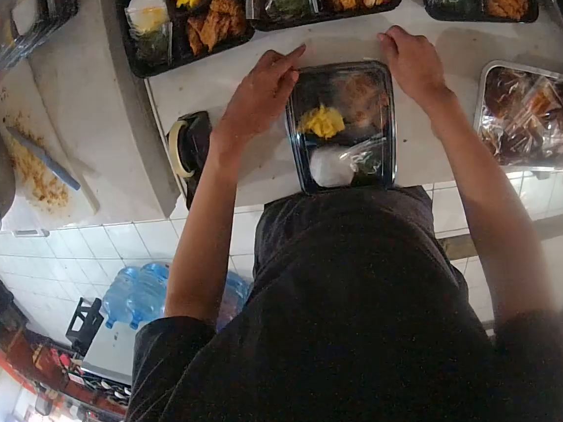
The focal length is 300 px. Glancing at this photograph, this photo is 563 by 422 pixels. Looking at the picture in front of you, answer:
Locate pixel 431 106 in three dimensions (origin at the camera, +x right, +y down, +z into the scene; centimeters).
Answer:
(20.0, -13.8, 35.3)

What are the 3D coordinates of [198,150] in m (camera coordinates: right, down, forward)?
(-0.139, -0.099, 0.486)

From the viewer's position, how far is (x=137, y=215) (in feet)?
2.194

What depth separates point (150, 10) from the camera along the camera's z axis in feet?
1.242

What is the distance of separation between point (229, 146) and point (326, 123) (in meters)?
0.178

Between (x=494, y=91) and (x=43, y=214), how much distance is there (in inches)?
45.90

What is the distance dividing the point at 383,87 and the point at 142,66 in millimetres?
426

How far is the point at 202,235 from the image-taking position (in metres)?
0.391

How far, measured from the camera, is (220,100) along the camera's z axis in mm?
508

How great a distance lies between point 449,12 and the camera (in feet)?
1.129

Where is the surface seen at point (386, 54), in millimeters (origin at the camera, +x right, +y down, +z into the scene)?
(153, -231, 386)

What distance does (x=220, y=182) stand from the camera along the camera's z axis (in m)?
0.391

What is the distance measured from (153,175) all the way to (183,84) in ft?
0.728

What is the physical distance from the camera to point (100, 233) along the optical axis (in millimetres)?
1946

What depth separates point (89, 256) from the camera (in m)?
2.134

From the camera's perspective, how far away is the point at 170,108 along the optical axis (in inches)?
20.46
